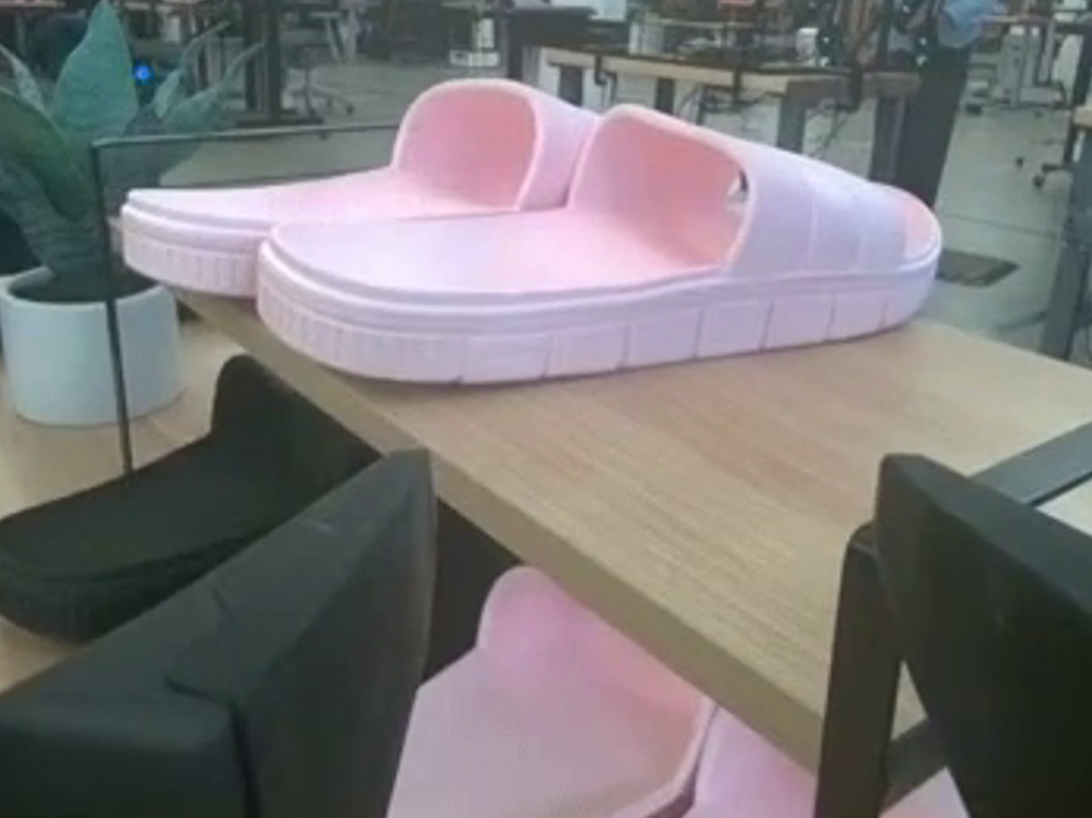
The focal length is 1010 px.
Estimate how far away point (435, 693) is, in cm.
34.6
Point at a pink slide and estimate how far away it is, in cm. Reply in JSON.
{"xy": [492, 133], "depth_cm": 39.2}
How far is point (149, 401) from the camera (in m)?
0.61
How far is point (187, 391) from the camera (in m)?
0.64
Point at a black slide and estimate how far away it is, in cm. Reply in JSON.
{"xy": [99, 552], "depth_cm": 41.6}
